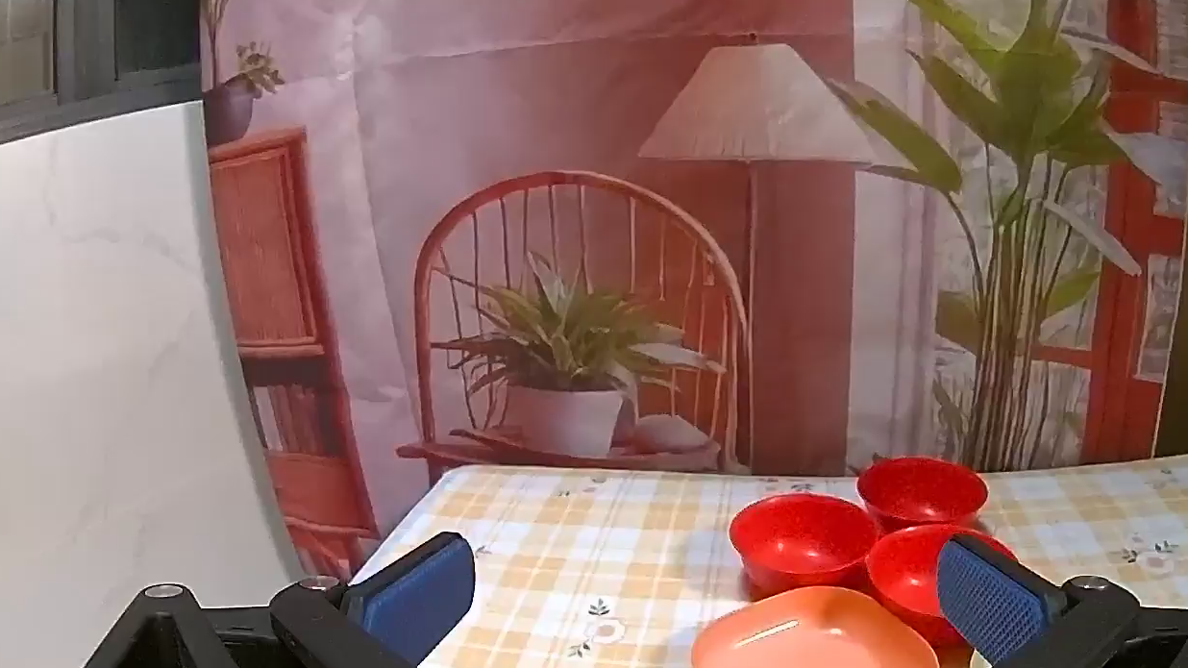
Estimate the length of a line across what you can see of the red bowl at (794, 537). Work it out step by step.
True size ≈ 11.7 cm
Edges: (736, 549), (875, 531)
Size in the image = √((875 − 736)² + (549 − 531)²) = 140 px
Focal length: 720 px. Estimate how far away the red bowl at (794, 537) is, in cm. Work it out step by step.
Depth = focal length × true size / size in the image = 720 × 11.7 / 140 = 60.2 cm
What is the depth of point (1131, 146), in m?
0.662
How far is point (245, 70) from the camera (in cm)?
76.0
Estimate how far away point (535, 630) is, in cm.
53.1
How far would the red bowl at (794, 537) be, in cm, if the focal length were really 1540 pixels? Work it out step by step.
Depth = focal length × true size / size in the image = 1540 × 11.7 / 140 = 128.7 cm
